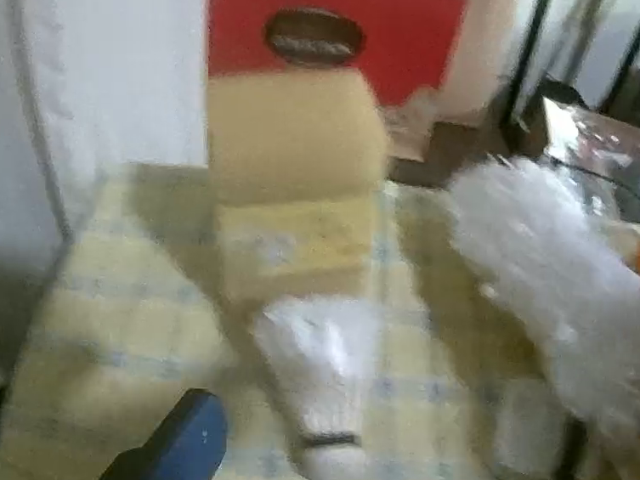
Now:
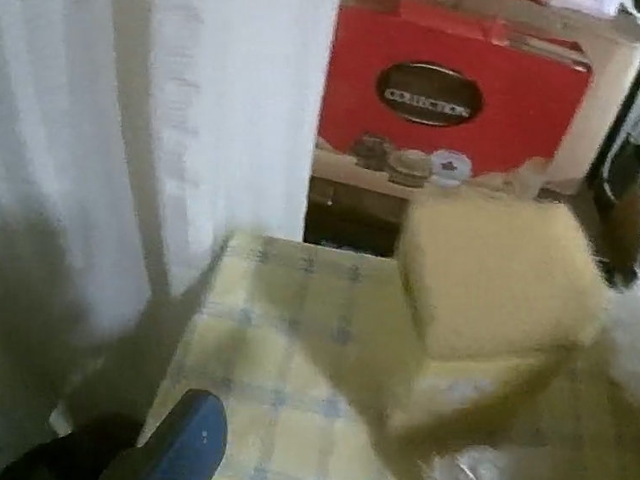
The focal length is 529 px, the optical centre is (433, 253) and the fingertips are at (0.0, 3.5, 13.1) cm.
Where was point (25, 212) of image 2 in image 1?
out of view
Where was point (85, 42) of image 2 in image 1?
out of view
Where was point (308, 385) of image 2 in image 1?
[167, 278]
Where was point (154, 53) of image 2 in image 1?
[26, 5]
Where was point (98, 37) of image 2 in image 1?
out of view
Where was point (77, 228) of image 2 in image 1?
out of view
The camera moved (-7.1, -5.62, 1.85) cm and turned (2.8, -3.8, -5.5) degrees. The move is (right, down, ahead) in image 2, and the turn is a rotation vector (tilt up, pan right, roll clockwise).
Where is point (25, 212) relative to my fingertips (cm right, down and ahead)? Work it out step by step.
In image 1: out of view, so can't triangulate
Depth by eye ~ 23.0 cm
Right of the camera ~ -22.8 cm
Down from the camera ~ -2.3 cm
Offset = (right, down, depth) - fingertips = (-22.8, -2.3, 23.0) - (0.0, 3.5, 13.1) = (-22.8, -5.8, 9.9) cm
Between the fingers? no
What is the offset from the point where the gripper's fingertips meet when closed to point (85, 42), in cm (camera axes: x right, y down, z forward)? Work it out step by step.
In image 1: out of view, so can't triangulate
Depth by eye ~ 19.4 cm
Right of the camera ~ -16.3 cm
Down from the camera ~ -9.9 cm
Offset = (right, down, depth) - fingertips = (-16.3, -9.9, 19.4) - (0.0, 3.5, 13.1) = (-16.3, -13.4, 6.3) cm
Between the fingers? no
